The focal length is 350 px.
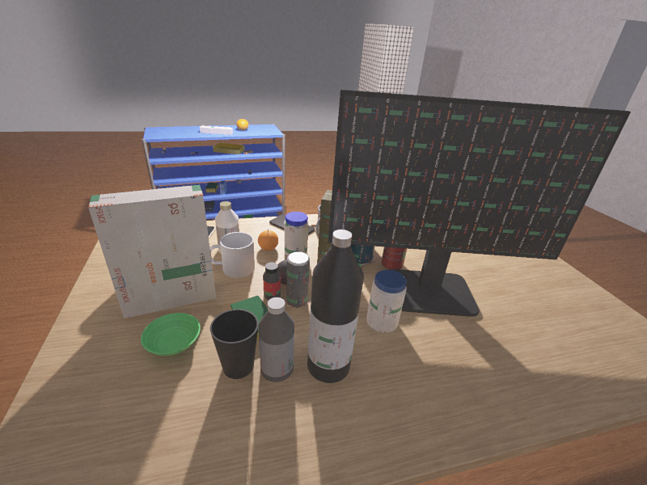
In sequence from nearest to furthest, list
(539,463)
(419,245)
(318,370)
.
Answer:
(318,370), (419,245), (539,463)

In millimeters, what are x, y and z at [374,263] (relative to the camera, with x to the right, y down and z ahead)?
(153, 61, 1044)

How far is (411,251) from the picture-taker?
111.1 centimetres

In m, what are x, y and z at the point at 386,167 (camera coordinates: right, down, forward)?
(0.138, -0.162, 0.761)

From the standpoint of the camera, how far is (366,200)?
803 mm

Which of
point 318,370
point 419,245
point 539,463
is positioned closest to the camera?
point 318,370

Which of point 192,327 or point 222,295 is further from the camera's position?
point 222,295

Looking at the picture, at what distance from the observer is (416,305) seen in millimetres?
880

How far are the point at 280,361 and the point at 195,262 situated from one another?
1.017 feet

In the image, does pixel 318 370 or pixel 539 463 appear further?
pixel 539 463

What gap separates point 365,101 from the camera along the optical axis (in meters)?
0.692

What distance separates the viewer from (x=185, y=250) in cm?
76.9

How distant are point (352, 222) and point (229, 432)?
0.496m

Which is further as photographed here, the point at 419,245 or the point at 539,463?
the point at 539,463

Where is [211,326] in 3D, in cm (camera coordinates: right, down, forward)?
(-20.4, 15.2, 63.8)

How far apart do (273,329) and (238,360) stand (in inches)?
3.80

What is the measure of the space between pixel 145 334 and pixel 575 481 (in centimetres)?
158.1

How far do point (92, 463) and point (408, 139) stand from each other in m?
0.789

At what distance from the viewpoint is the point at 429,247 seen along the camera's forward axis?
0.864 m

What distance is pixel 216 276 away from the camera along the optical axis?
3.089 ft

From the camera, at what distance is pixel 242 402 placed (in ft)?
2.087

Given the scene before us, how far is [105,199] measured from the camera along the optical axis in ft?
2.222

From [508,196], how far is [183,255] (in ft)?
2.411
